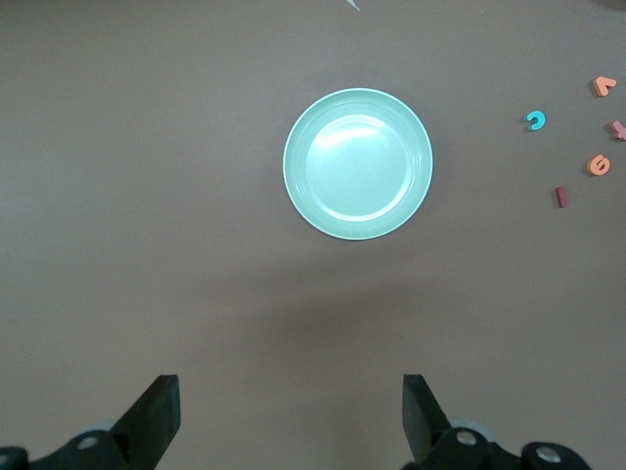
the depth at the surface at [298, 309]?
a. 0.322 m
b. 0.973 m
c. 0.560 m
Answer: c
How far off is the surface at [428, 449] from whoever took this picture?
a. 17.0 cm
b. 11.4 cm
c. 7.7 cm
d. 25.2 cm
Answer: b
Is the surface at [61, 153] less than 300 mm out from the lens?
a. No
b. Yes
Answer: a
